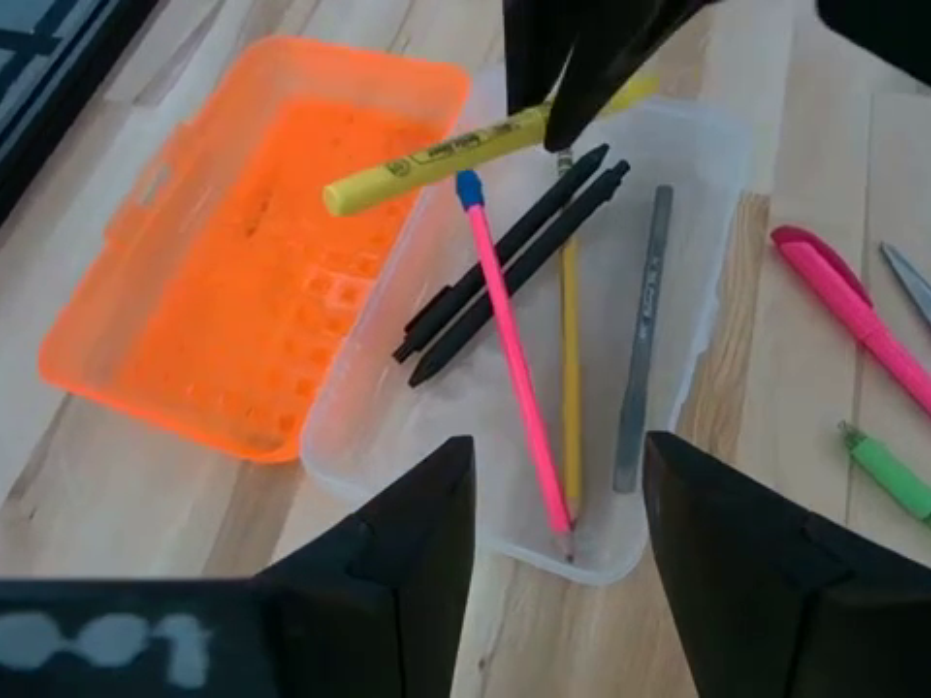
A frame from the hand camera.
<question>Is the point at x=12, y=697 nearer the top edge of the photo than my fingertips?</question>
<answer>No.</answer>
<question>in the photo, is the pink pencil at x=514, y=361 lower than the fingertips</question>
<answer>No.</answer>
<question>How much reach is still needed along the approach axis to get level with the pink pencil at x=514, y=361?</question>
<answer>The pink pencil at x=514, y=361: 14.9 centimetres.</answer>
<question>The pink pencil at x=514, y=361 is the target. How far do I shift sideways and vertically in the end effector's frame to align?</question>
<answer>The gripper should go 0.8 centimetres left and 3.6 centimetres down.</answer>
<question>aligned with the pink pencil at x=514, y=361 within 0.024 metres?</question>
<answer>No</answer>
